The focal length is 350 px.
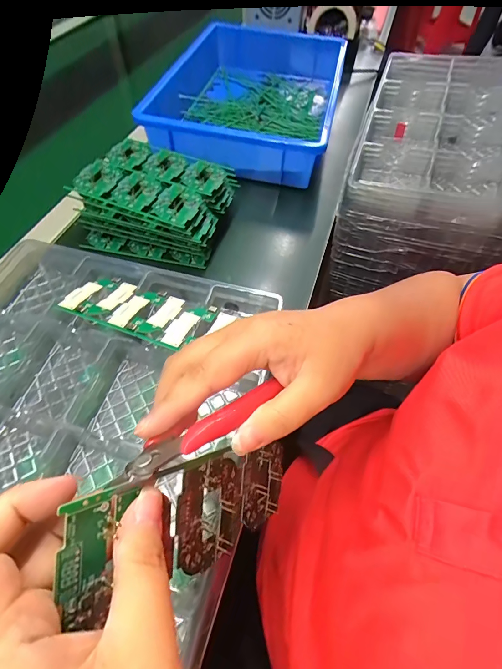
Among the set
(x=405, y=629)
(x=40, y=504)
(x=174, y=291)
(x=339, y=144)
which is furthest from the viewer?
(x=339, y=144)

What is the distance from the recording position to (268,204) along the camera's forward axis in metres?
0.58

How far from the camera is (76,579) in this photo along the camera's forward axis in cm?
12.8

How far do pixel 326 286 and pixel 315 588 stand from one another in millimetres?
447

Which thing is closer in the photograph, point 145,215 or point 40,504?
point 40,504

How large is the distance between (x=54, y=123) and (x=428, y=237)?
1.42m

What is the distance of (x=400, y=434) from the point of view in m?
0.24

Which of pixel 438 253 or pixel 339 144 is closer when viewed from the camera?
pixel 438 253

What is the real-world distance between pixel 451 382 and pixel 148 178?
1.340ft

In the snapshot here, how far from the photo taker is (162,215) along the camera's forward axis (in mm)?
403

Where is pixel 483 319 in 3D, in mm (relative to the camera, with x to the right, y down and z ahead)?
(188, -12, 282)

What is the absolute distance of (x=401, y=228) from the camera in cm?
44.1

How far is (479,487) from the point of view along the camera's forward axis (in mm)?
186

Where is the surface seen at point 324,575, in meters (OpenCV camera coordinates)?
(0.048, 0.157, 0.226)

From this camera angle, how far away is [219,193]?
449mm

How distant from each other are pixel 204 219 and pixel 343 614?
39.5cm

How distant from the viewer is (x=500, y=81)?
504 mm

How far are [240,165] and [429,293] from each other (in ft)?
1.17

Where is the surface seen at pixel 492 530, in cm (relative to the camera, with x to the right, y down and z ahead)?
(12.0, 9.7, 17.2)

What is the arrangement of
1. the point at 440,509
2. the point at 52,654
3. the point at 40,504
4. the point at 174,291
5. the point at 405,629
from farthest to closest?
the point at 174,291 > the point at 440,509 > the point at 405,629 > the point at 40,504 > the point at 52,654

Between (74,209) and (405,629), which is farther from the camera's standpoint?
(74,209)

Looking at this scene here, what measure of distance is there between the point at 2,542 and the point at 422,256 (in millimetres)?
506

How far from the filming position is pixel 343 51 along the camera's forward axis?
65.4 cm
